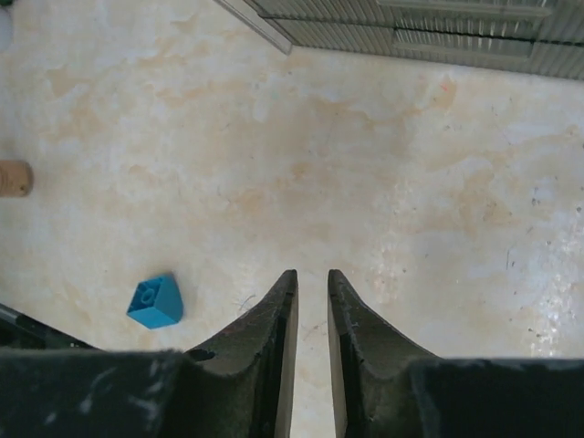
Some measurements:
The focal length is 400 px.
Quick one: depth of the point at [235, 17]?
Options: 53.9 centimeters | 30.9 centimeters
30.9 centimeters
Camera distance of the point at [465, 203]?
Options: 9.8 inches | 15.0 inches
9.8 inches
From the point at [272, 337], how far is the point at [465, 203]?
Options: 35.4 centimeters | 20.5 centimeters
20.5 centimeters
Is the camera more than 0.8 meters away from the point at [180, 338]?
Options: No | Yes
No
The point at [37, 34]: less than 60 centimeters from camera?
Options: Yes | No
Yes
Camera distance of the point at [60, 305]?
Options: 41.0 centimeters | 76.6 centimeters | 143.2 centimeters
41.0 centimeters
